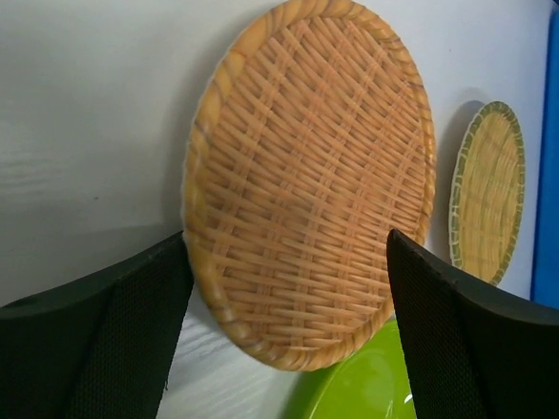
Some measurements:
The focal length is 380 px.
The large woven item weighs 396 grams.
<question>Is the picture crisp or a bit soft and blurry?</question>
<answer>A bit soft and blurry</answer>
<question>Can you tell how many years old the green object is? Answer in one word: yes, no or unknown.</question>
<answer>Unknown</answer>
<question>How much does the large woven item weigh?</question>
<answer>396 grams</answer>
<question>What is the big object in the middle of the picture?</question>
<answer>A round woven tray</answer>
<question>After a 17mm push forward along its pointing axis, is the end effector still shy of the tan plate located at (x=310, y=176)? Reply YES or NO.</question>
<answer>YES</answer>
